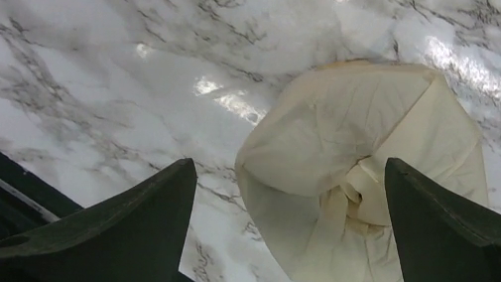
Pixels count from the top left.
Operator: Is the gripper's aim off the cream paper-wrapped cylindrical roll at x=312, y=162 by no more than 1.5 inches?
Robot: yep
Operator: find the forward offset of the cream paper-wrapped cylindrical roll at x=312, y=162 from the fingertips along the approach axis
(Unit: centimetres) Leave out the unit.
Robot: 1.2
